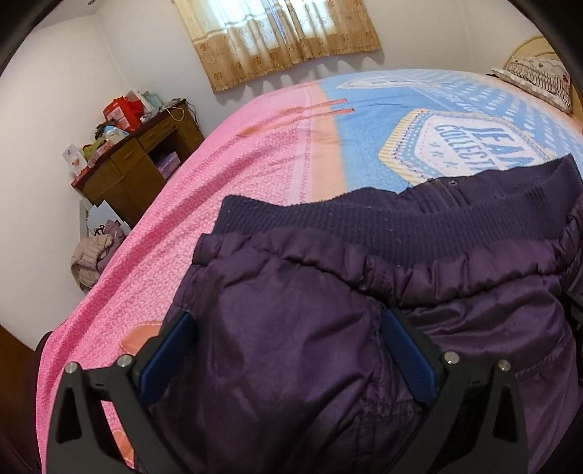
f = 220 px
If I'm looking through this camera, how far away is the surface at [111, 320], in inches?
8.1

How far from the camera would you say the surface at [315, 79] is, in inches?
58.0

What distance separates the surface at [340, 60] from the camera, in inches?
51.5

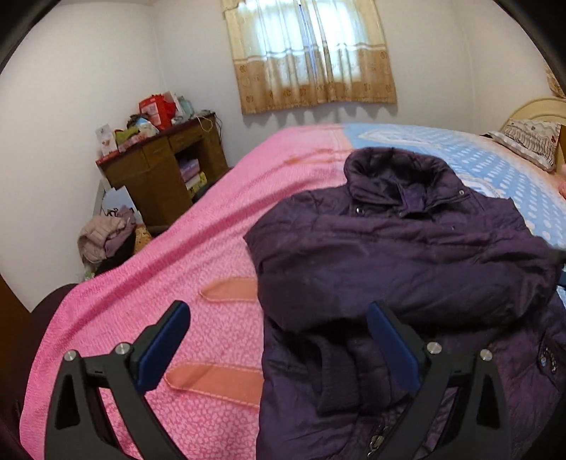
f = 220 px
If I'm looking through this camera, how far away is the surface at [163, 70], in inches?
64.7

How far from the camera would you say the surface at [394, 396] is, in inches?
4.5

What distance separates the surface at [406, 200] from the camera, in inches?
12.5

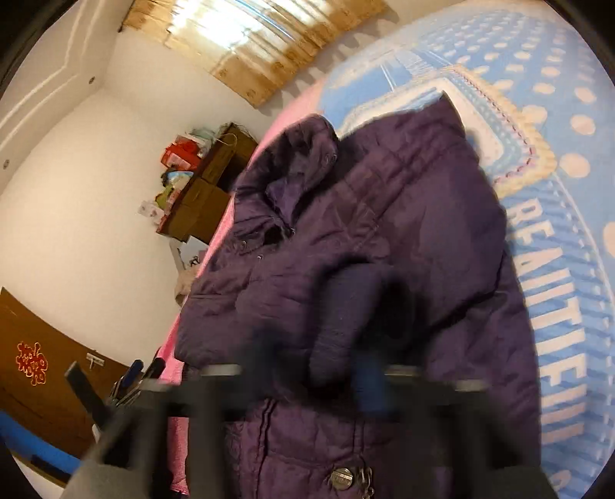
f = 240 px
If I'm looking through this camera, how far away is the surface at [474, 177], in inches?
5.3

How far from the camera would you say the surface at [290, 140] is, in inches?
14.6

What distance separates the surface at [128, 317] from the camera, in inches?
57.1

